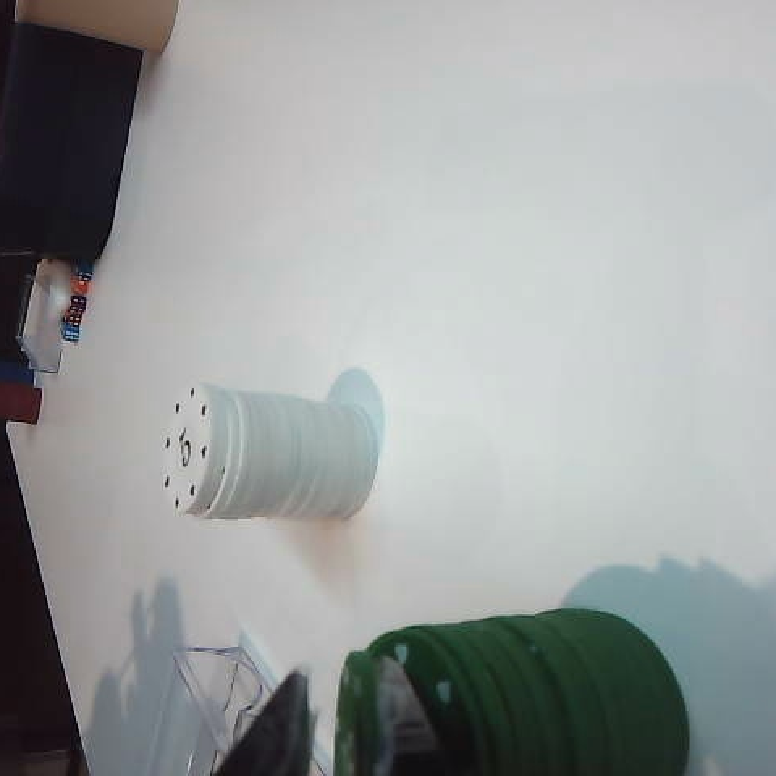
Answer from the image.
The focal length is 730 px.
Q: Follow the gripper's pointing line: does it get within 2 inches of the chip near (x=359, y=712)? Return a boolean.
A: true
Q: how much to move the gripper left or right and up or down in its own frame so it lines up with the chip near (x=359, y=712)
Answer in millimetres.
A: Move 1 millimetre to the left and 31 millimetres down.
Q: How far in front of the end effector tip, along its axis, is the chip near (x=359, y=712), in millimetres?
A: The chip near (x=359, y=712): 16 millimetres.
